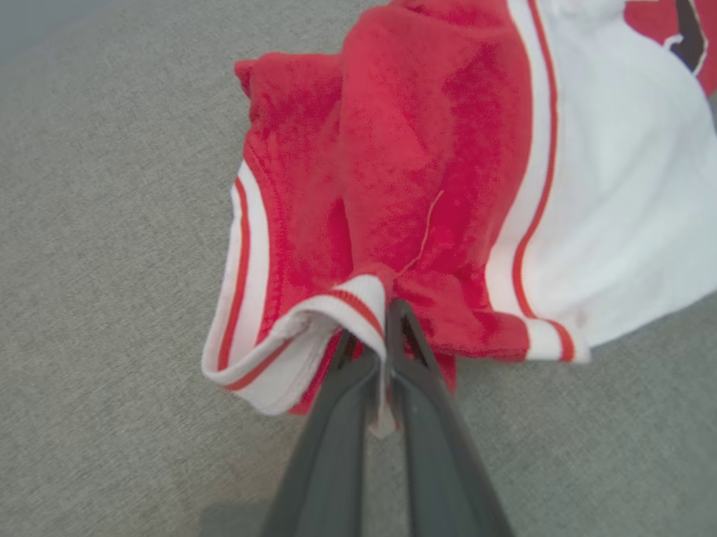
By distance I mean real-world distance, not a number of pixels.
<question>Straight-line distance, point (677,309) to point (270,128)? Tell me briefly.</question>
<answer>About 19.0 cm.</answer>
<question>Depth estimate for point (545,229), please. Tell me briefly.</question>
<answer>13.7 cm or so.</answer>
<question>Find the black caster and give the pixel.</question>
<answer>This image doesn't seem to have a black caster in it.</answer>
